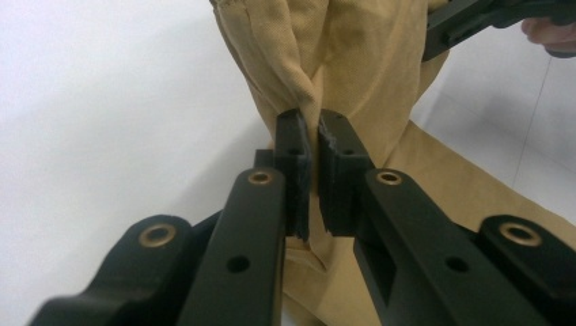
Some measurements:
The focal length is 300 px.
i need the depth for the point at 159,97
Approximately 203 mm
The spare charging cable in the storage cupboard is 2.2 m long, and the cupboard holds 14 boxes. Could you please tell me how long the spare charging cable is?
2.2 m
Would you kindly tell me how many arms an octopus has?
Eight arms
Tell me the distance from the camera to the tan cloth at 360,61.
Approximately 107 mm
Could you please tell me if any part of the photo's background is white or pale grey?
Yes, the background is white to pale grey.
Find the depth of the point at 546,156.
Approximately 238 mm
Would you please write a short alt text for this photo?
A black gripper pinches a draped tan cloth in front of a pale background.
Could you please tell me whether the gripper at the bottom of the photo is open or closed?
Closed, pinching the cloth
